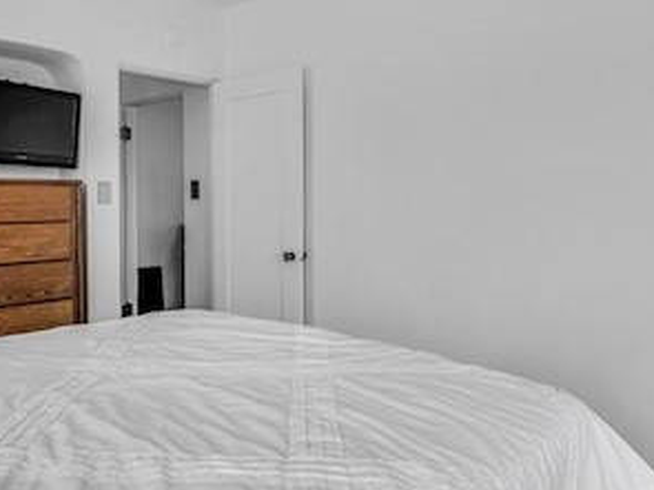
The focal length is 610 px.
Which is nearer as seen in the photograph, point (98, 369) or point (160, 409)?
point (160, 409)

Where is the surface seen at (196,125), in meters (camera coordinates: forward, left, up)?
(4.83, 1.09, 0.99)

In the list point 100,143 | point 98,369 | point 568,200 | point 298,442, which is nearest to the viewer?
point 298,442

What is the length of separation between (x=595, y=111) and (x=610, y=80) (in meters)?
0.14

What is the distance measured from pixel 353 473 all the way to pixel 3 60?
3.14 metres

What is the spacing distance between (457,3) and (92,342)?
233 centimetres

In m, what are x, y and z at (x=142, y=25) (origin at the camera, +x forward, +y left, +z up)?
(3.44, 1.12, 1.33)

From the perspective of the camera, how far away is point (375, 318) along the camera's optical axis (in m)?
3.40

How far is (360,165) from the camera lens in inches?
134

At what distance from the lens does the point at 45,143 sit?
9.98ft

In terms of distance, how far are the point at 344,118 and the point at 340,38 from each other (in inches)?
18.3

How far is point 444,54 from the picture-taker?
3056mm

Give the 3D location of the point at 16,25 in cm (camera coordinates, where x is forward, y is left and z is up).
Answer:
(285, 159, 112)

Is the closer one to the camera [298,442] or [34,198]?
[298,442]

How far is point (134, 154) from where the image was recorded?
5298mm

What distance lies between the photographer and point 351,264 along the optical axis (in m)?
3.49

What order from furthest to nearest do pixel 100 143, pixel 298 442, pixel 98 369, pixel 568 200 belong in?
1. pixel 100 143
2. pixel 568 200
3. pixel 98 369
4. pixel 298 442

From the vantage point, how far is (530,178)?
2.83 metres

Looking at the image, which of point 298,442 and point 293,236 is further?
point 293,236

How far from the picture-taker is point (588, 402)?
2740 mm

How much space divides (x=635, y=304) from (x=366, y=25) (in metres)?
1.89

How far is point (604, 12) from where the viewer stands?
8.49 ft

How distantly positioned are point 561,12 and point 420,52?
2.30ft
